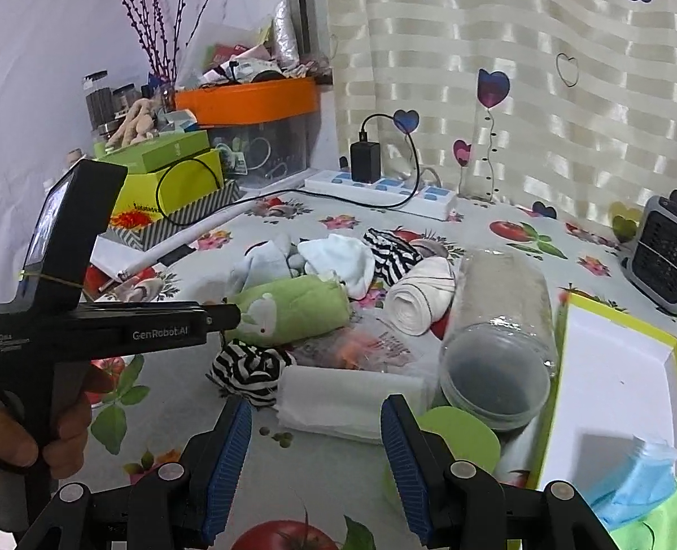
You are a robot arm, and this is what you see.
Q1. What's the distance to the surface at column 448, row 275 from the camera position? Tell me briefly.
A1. Looks like 11.7 inches.

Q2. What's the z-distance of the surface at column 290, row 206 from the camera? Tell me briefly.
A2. Approximately 22.2 inches.

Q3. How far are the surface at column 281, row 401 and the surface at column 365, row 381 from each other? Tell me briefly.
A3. 2.3 inches

